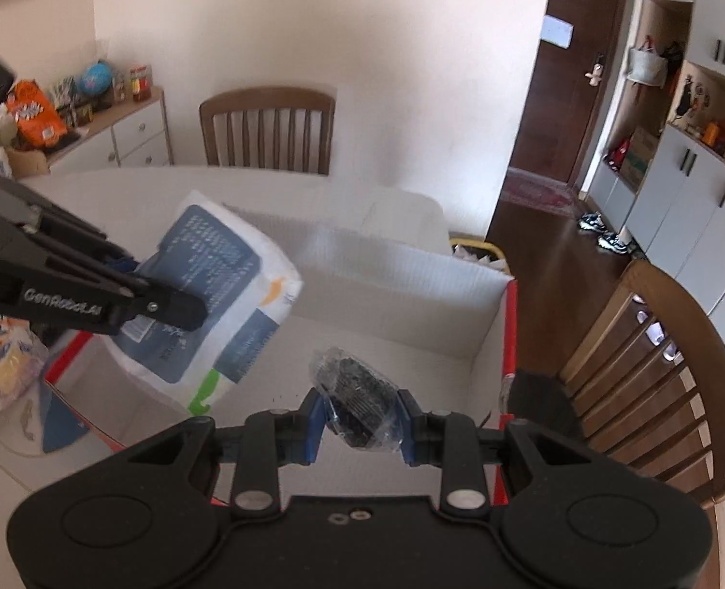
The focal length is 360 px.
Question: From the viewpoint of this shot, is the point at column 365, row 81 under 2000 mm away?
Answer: yep

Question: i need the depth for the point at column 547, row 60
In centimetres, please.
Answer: about 204.1 cm

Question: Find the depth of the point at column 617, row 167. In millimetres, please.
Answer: about 2058 mm

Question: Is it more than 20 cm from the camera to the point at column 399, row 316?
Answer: yep

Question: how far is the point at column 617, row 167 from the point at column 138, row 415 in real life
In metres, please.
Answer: about 2.971 m

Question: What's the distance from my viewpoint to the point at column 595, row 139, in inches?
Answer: about 89.1 in

